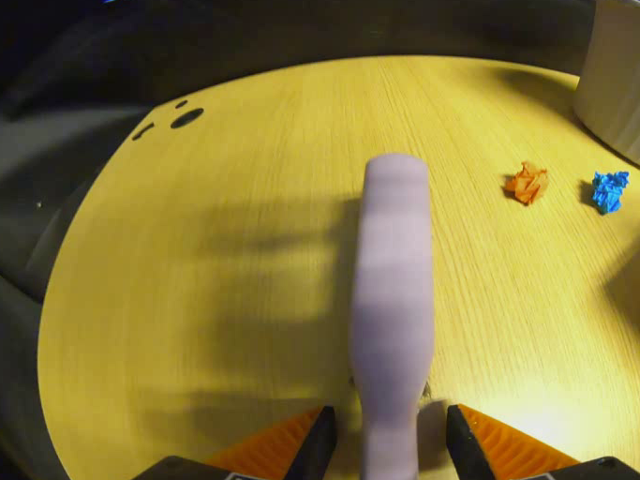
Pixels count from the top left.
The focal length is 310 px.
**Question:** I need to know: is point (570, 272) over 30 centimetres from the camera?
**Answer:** Nope

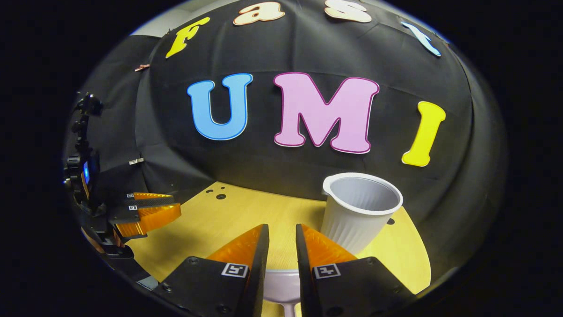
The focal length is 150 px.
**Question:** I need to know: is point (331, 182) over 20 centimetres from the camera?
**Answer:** Yep

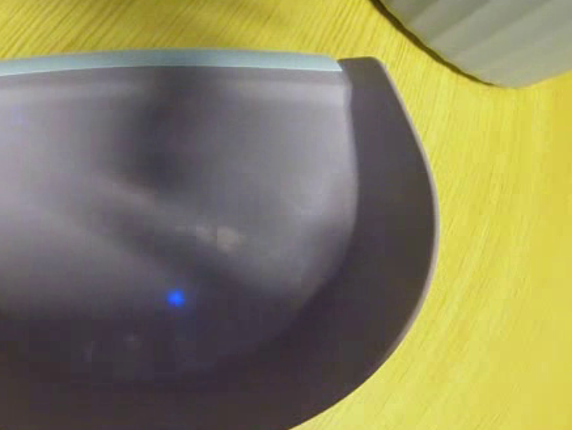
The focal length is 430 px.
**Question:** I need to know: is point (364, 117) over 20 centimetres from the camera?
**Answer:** Nope

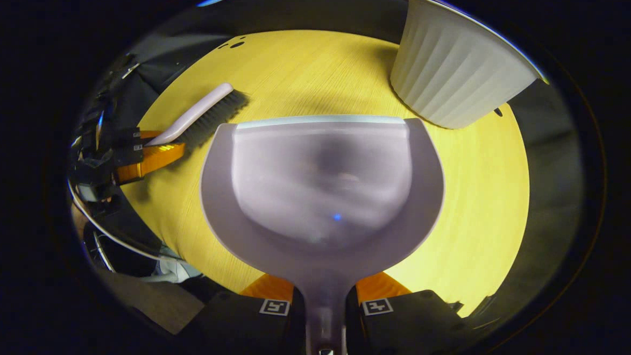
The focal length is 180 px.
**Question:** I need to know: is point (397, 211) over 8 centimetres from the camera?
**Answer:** Yep

